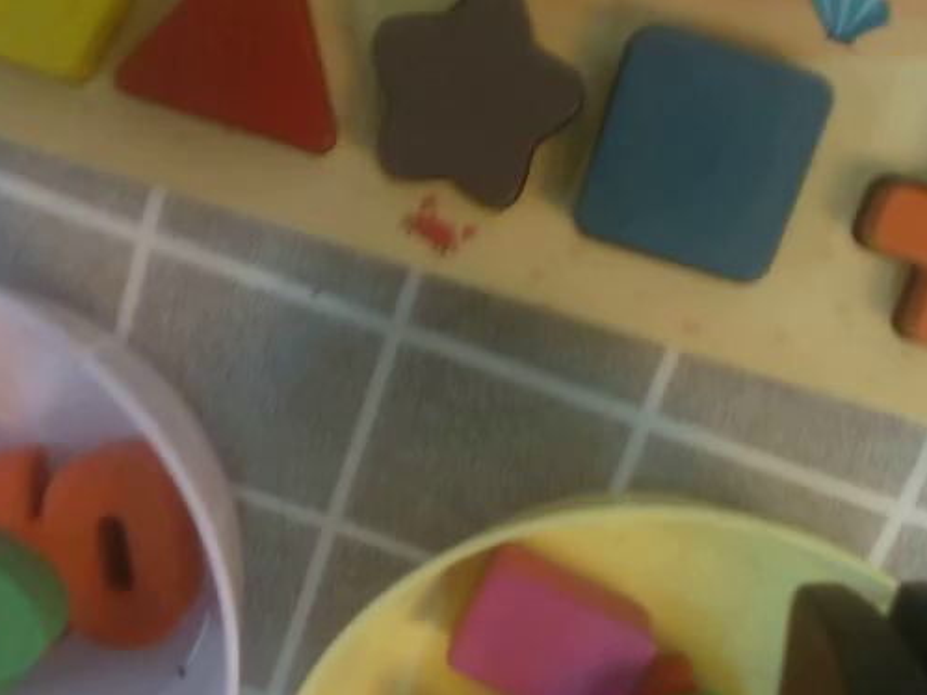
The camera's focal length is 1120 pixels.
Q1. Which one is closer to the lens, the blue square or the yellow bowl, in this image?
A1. The blue square, it seems.

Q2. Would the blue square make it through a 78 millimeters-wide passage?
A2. yes

